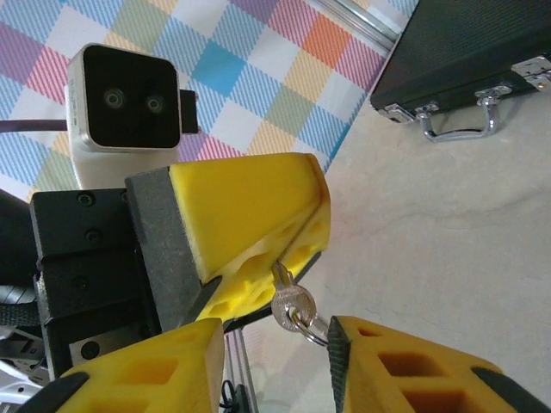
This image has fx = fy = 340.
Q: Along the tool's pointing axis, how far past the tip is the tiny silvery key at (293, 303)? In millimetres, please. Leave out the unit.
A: 6
